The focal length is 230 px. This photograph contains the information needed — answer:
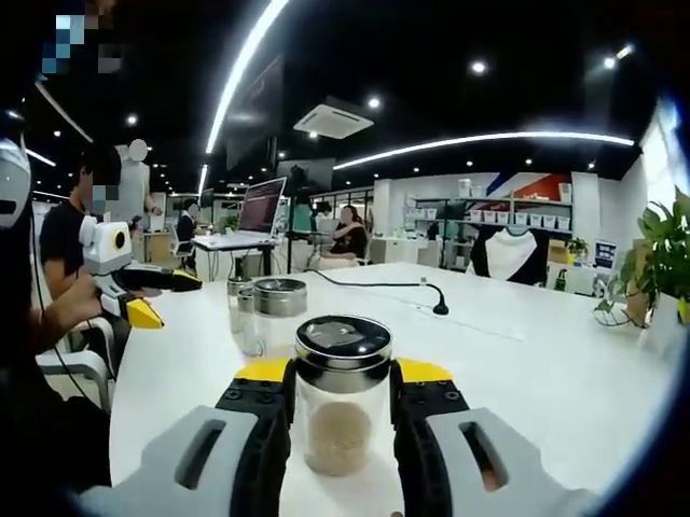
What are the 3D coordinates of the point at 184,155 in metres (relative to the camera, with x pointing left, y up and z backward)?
(3.808, 2.492, -4.100)

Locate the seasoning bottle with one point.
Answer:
[342,395]

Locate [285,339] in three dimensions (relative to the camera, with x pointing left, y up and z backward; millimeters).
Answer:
(54, -76, -199)

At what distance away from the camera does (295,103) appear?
2815mm

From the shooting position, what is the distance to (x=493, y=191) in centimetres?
433.5

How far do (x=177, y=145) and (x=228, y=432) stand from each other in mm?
5560

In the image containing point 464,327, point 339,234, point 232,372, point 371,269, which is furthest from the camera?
point 339,234

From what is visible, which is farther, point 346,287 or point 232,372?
point 346,287

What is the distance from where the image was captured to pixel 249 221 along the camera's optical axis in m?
0.953

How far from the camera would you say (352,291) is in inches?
25.68

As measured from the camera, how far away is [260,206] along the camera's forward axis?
90.8 centimetres

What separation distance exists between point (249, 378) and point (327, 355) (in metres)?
0.037

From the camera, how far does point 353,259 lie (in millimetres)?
2481

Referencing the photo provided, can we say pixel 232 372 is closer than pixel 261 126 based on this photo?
Yes

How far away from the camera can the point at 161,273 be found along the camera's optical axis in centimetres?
26.2

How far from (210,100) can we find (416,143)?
376.8 centimetres

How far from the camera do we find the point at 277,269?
223.3cm

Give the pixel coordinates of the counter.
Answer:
(561,354)

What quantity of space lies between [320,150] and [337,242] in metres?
3.262
